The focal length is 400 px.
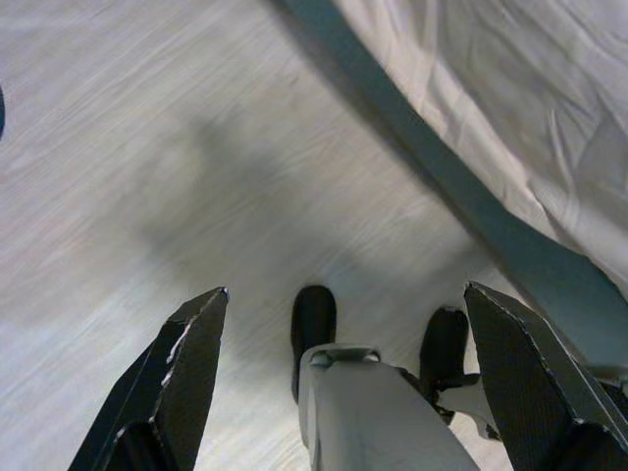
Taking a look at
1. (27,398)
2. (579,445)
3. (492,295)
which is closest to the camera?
(579,445)

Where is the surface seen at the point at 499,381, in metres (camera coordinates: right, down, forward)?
(0.042, 0.033, 0.091)

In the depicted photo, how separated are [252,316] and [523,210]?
415mm

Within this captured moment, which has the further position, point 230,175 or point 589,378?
point 230,175

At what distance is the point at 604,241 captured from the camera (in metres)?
0.345

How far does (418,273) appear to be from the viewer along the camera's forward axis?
2.139 feet

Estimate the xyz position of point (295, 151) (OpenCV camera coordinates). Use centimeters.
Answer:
(-3.3, -13.6, 65.4)

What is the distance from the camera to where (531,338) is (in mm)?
80

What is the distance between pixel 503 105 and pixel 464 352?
0.412 meters

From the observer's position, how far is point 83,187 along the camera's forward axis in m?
0.631

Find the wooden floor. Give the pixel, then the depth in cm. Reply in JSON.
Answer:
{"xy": [147, 168], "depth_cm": 64.1}

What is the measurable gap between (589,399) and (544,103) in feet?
0.997

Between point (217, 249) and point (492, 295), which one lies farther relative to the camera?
point (217, 249)

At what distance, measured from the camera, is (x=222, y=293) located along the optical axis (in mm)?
109

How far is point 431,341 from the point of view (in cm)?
61.9

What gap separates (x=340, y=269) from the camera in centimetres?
64.6

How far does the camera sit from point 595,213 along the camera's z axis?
1.104 ft

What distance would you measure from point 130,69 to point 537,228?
0.641 metres
